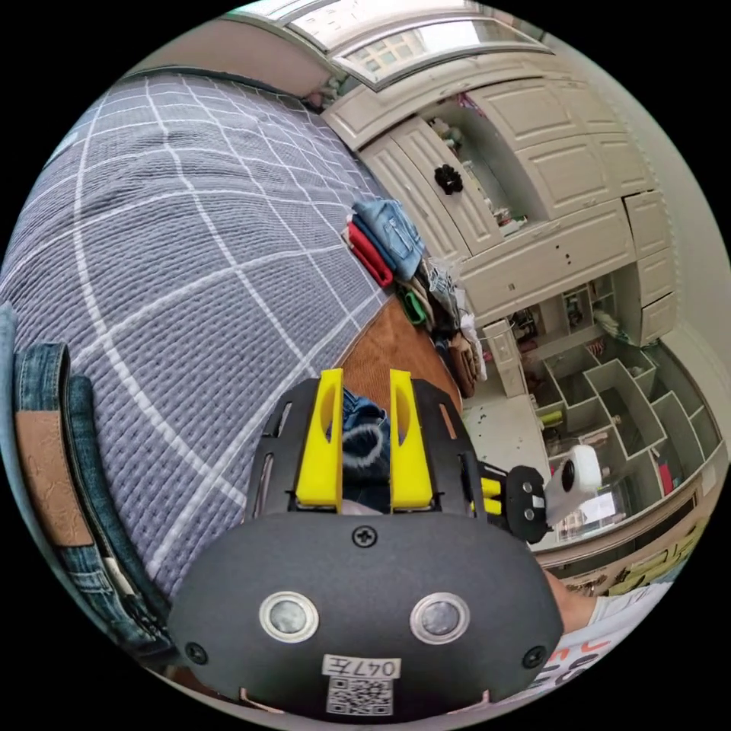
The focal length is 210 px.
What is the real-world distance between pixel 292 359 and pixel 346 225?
27.87 inches

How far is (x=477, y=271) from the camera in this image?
1625 millimetres

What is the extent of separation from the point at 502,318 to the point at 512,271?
1.555 feet

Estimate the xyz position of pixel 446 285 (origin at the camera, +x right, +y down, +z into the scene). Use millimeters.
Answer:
(405, -438, 999)

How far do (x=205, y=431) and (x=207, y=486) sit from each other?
68 millimetres

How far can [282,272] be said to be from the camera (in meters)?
0.41

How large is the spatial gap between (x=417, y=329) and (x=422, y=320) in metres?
0.06

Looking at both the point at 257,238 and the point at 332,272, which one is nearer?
the point at 257,238

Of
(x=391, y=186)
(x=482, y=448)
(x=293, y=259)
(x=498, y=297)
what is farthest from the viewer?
(x=482, y=448)

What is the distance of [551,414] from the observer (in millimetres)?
2010

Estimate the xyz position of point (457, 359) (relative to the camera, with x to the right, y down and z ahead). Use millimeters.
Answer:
(514, -70, 1157)

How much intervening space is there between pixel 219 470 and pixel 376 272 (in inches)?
31.97

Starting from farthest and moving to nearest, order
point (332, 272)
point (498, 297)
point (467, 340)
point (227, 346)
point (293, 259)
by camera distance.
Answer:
point (498, 297), point (467, 340), point (332, 272), point (293, 259), point (227, 346)

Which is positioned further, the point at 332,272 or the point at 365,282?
the point at 365,282

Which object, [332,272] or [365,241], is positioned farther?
[365,241]

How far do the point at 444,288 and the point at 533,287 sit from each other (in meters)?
1.33

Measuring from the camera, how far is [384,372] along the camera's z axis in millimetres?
634

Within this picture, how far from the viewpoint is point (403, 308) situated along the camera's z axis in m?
0.94

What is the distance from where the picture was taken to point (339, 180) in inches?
36.16

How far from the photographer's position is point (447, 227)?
1509 millimetres

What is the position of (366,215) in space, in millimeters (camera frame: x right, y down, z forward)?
(-2, -600, 703)

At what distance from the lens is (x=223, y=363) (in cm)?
26.2

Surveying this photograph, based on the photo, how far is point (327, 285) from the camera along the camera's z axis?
0.54m
